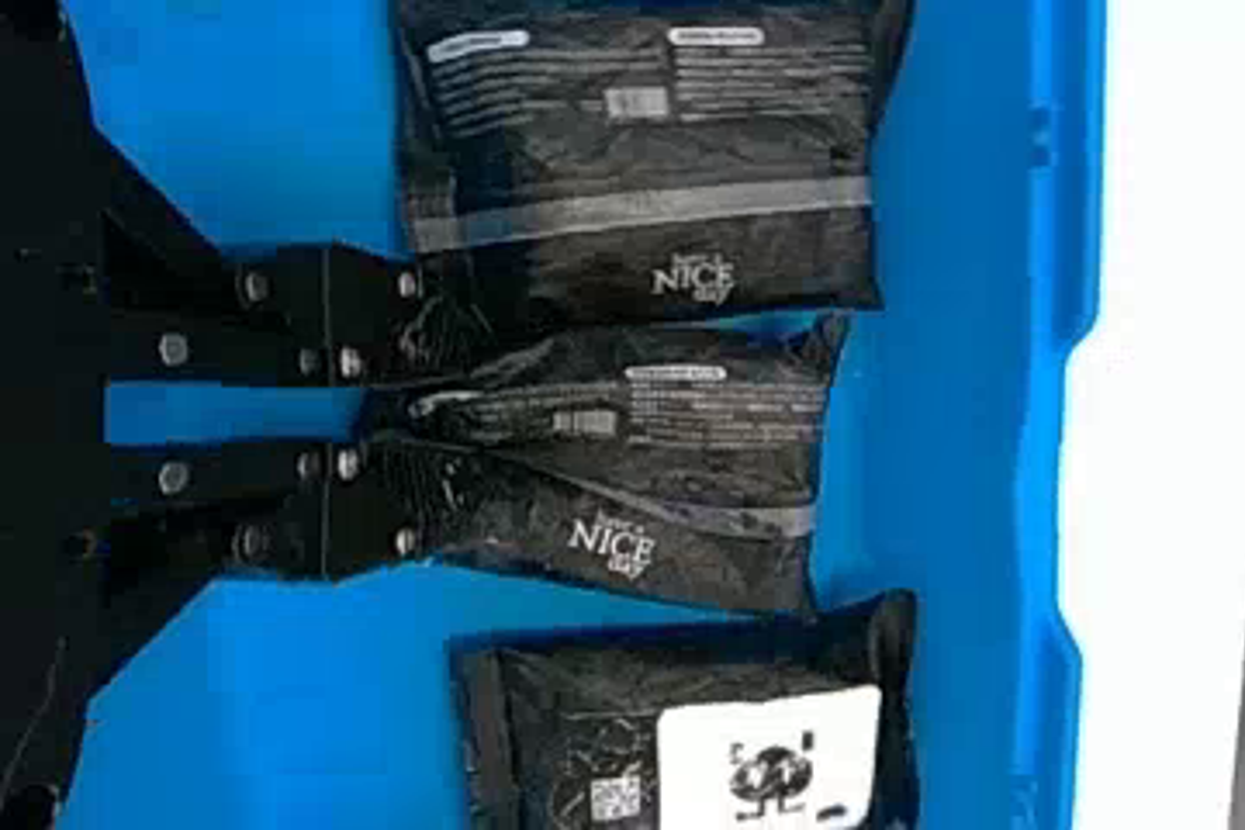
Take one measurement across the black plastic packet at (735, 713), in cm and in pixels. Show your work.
Real span ≈ 13.5 cm
Endpoints: (462, 718), (908, 710)
Span in the image = √((908 - 462)² + (718 - 710)²) = 446 px
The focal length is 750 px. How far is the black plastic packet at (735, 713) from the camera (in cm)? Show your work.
Distance from the camera = focal length · real span / span in the image = 750 · 13.5 / 446 = 22.7 cm
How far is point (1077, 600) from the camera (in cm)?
30.7
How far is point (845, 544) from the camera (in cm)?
25.5
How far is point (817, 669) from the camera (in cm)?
22.7
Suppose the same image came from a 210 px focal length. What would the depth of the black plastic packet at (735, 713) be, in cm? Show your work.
Distance from the camera = focal length · real span / span in the image = 210 · 13.5 / 446 = 6.4 cm
